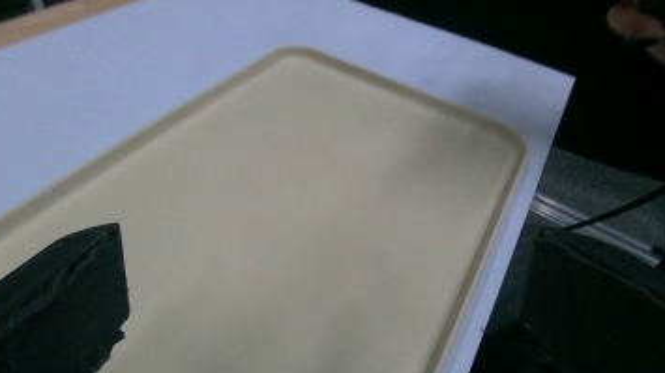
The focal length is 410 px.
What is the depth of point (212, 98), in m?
0.365
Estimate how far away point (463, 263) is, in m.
0.275
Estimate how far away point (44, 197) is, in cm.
26.6
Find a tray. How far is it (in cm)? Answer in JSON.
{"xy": [306, 199], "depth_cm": 30.0}
